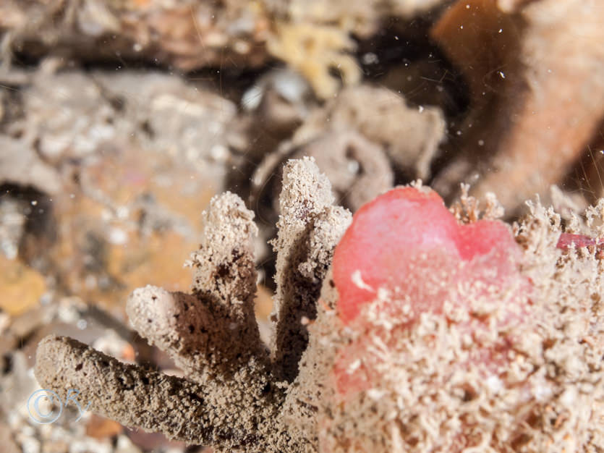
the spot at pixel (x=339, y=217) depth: 3.2 cm
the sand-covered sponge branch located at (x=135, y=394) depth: 3.4 cm
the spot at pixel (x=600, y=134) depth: 4.6 cm
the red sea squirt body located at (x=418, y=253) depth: 2.4 cm
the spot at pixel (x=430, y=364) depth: 2.4 cm
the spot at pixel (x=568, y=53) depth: 4.5 cm
